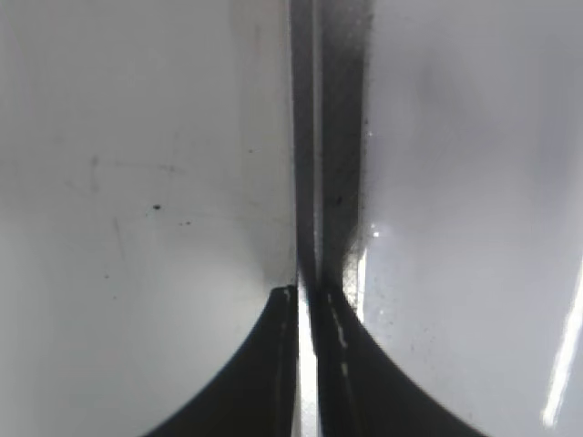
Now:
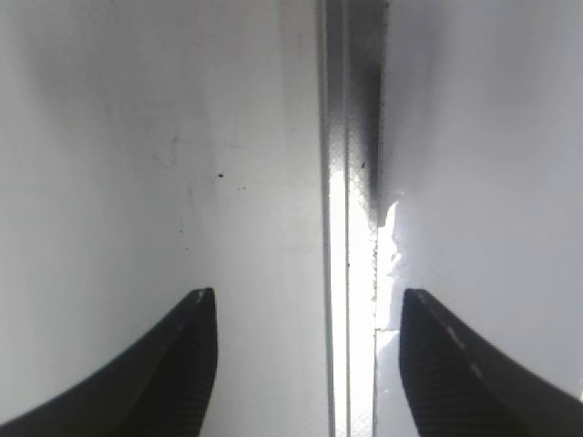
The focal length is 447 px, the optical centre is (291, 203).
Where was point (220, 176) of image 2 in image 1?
[156, 208]
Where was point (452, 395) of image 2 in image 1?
on the gripper
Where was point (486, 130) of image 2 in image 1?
[494, 154]
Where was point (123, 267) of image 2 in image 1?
[31, 322]
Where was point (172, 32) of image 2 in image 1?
[85, 18]
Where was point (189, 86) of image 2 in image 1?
[110, 91]
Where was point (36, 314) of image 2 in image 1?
out of view
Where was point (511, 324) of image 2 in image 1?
[516, 385]
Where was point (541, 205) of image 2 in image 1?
[557, 245]
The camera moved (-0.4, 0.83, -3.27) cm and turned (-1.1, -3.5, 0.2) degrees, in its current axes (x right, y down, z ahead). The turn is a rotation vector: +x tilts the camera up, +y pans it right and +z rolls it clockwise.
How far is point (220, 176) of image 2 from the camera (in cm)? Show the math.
In image 1: (156, 208)
Lens distortion: small
Without the rotation = (156, 208) rotated by (1.1, 3.5, -0.2) degrees = (185, 200)
Parallax in x = 185 - 220 = -35 px
Pixels from centre = 185 - 291 = -106 px
Depth = (focal length · move right - pixels from centre · move ahead) / parallax = (447 · (-0.4) - (-106) · (-3.27)) / (-35) = (-178.8 - 346.62) / (-35) = -525.42 / (-35) = 15.0 cm
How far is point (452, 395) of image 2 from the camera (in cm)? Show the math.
In image 1: it moves with the camera, so can't triangulate
Estimated depth ≈ 8.4 cm
